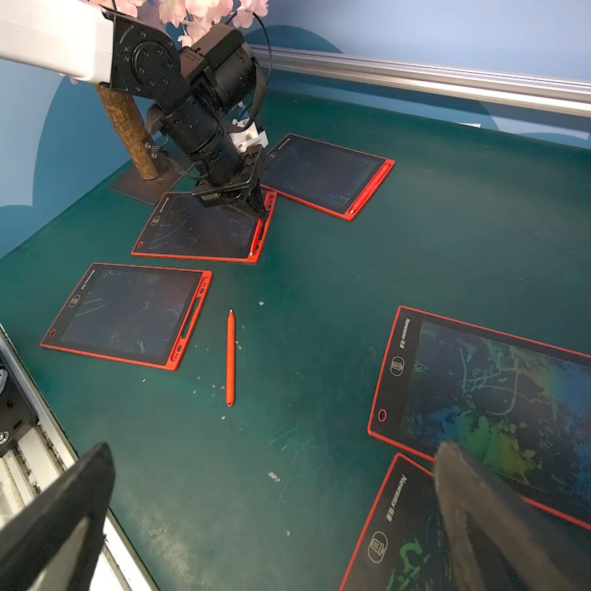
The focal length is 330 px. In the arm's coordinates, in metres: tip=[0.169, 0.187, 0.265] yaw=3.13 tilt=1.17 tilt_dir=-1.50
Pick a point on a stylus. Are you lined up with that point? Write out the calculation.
Stylus: at (231, 321)
Spot straight below the gripper: (326, 540)
Gap right in the image ≈ -0.100 m
Gap up in the image ≈ 0.216 m
Image right, in the arm's axes = (cos(yaw), sin(yaw)) = (cos(3.13), sin(3.13)) = (-1.000, 0.012)
Image up, in the arm's axes = (-sin(yaw), cos(yaw)) = (-0.012, -1.000)
Move = gap right × image right + gap up × image up = -0.100 × (-1.000, 0.012) + 0.216 × (-0.012, -1.000) = (0.097, -0.217) m
New position = tip + move = (0.169, 0.187) + (0.097, -0.217) = (0.266, -0.030) m
Length of the move = √(0.097² + (-0.217)²) = 0.238 m
Lined up (within 0.02 m)? 0.238 ≥ 0.02, so no
